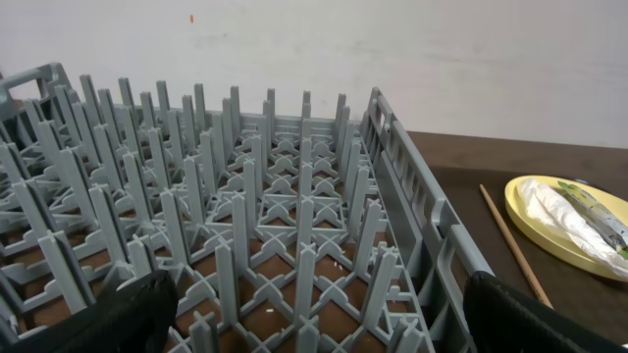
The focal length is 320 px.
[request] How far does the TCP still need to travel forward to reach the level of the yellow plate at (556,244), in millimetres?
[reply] Around 201 millimetres.
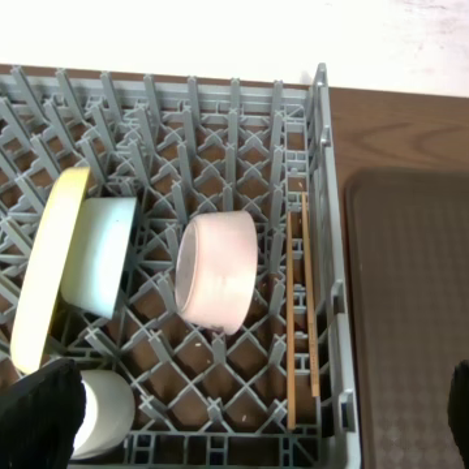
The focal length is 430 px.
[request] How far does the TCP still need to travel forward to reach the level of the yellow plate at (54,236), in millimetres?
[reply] Around 191 millimetres.
